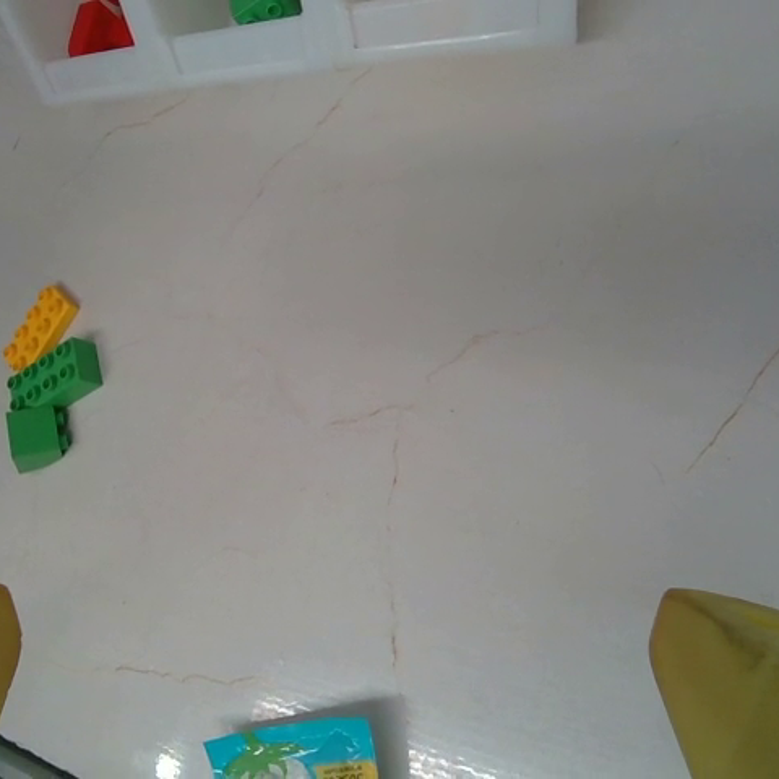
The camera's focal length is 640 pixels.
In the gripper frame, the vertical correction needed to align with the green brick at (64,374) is 9.9 cm down.
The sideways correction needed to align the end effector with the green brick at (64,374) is 17.0 cm left.
